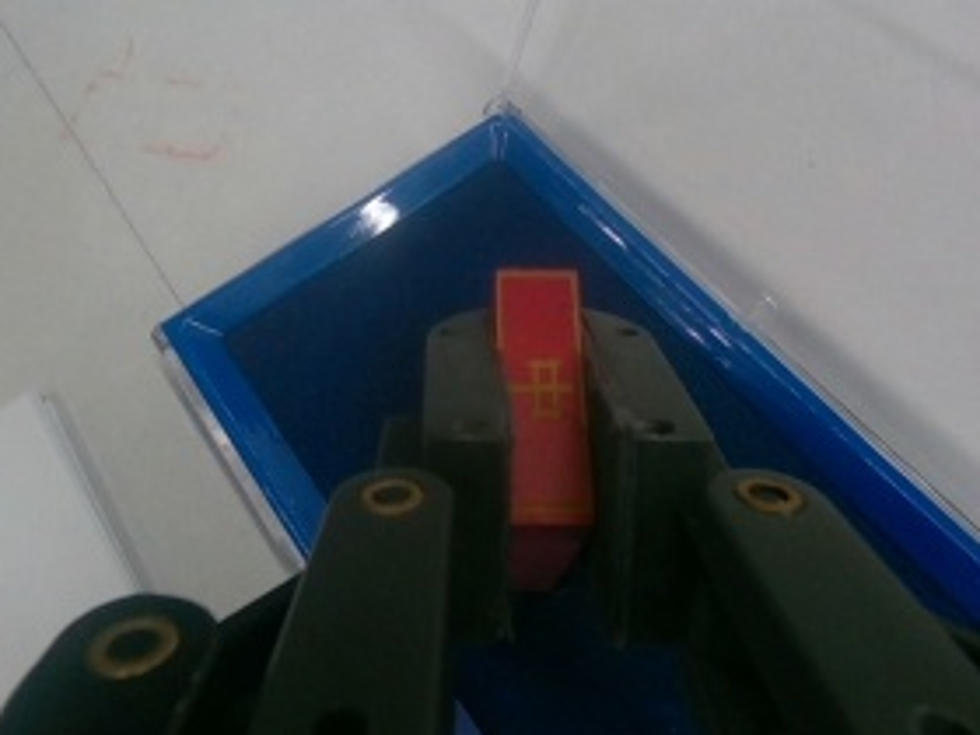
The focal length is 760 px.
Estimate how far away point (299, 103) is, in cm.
18.9
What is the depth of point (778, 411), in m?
0.125
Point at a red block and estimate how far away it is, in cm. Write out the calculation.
Pixel: (540, 337)
Edge pixels: (538, 269), (553, 584)
Size in the image = sqrt((553 - 538)^2 + (584 - 269)^2) = 315 px
Physical size: about 4.2 cm
Depth = focal length * physical size / size in the image = 760 * 4.2 / 315 = 10.1 cm
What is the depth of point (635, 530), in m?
0.075
